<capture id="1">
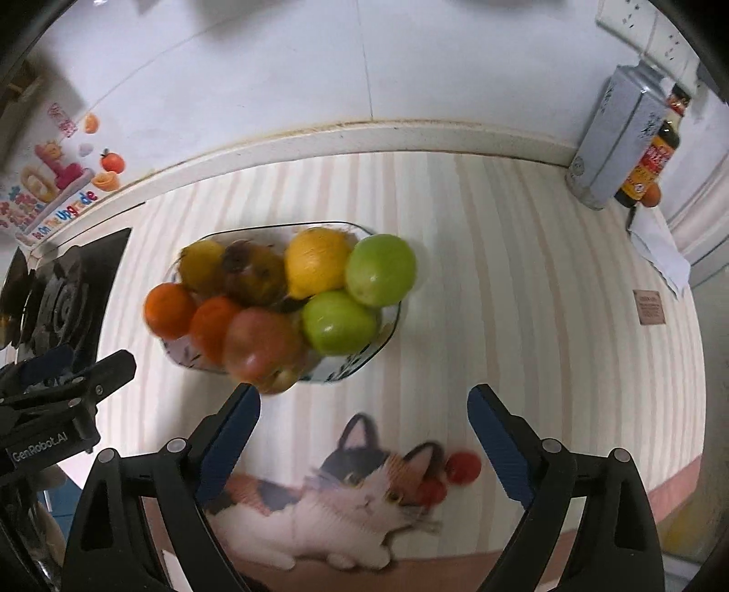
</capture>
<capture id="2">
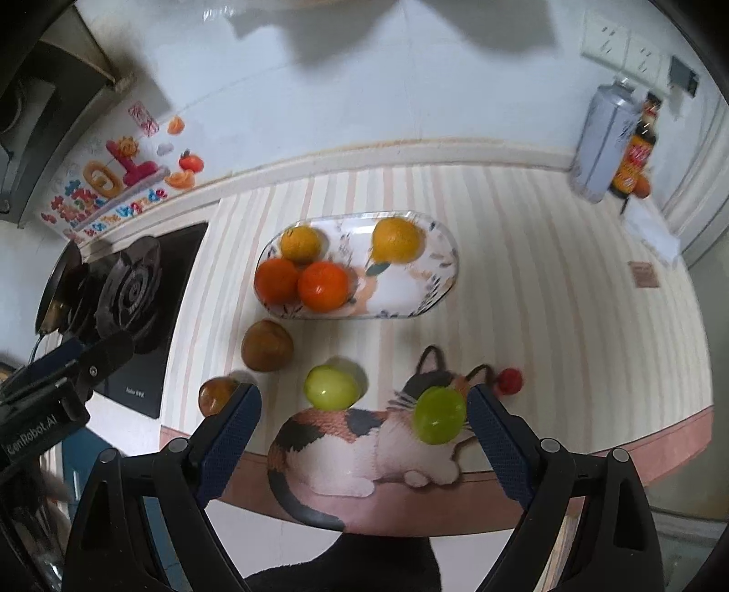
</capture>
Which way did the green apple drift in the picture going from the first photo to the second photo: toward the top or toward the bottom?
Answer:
Toward the bottom.
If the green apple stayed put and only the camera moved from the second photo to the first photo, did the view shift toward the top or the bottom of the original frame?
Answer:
The bottom.
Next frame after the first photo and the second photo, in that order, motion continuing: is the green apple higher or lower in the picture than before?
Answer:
Lower.
